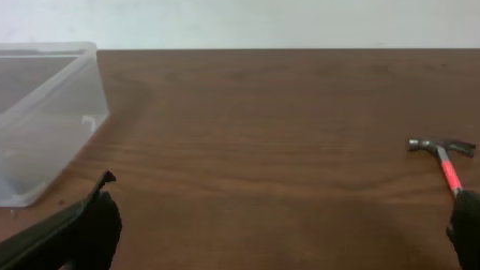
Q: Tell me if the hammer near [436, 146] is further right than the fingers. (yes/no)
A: yes
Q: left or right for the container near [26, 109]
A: left
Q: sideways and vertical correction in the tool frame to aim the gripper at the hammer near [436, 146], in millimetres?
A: right 162, down 133
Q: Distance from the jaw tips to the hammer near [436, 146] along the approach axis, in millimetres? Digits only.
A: 240
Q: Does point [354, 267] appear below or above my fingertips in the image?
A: below
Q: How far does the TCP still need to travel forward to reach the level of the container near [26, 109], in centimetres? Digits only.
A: 19.2
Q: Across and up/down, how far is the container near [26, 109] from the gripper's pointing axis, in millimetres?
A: left 223, down 66
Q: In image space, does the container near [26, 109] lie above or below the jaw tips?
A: above
